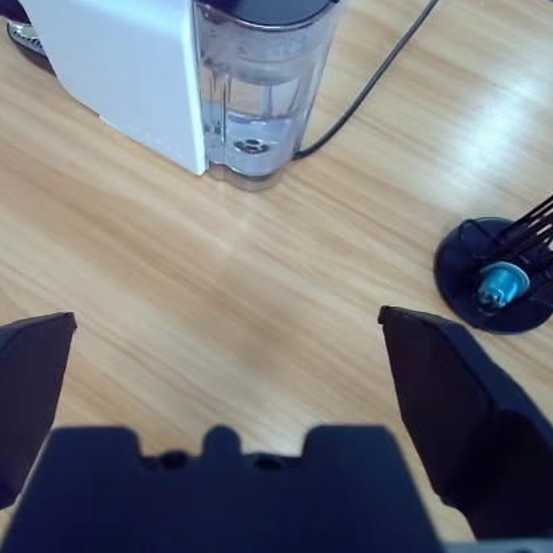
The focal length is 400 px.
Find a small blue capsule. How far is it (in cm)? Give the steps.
Position in the image: (500, 283)
Endpoints: (487, 265), (512, 302)
Size in pixels = sqrt((512 - 487)^2 + (302 - 265)^2) = 45 px
True size: about 3.5 cm
Depth = focal length * true size / size in pixels = 400 * 3.5 / 45 = 31.1 cm
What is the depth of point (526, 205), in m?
0.377
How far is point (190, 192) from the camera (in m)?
0.384
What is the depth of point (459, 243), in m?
0.362
